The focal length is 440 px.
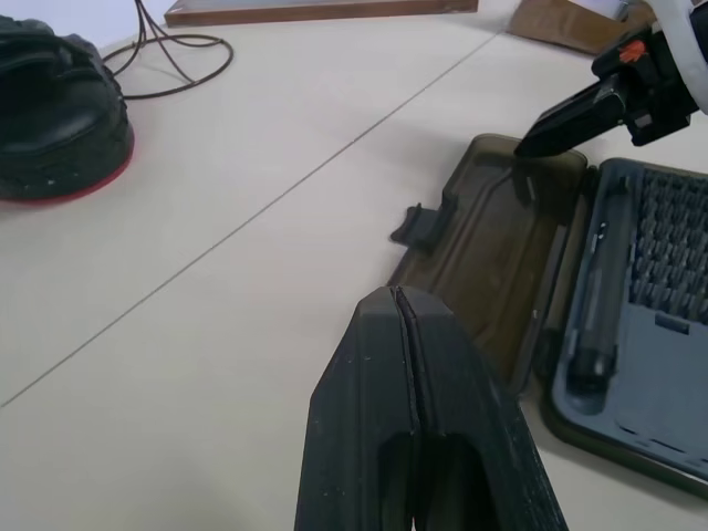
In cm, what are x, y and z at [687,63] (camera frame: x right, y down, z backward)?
(16.0, -9.8, -20.6)

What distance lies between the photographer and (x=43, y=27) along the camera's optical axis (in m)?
0.343

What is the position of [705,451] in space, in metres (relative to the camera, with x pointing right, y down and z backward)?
(0.137, 0.072, -0.168)

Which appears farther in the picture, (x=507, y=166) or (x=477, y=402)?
(x=507, y=166)

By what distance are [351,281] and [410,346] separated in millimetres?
179

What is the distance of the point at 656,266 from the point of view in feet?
0.759

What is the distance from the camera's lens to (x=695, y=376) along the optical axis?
19.0 cm

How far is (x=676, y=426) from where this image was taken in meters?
0.175

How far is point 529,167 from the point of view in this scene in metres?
0.302

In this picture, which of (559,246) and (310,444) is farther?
(559,246)

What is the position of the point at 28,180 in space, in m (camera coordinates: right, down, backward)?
(-0.241, -0.064, -0.317)

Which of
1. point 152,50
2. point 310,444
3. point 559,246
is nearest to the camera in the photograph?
point 310,444

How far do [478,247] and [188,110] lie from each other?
0.311 metres

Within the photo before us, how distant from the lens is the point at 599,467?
0.178 meters

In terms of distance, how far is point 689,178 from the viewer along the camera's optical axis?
272 mm

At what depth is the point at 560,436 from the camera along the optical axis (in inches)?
7.35

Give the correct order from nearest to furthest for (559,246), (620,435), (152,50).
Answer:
1. (620,435)
2. (559,246)
3. (152,50)

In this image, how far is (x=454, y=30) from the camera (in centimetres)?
49.3

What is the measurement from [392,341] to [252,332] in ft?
0.570

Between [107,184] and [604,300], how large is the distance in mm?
358

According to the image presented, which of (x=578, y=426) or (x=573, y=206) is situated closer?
(x=578, y=426)

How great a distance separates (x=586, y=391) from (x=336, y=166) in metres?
0.222

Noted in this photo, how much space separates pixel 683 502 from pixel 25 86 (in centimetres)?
44.9
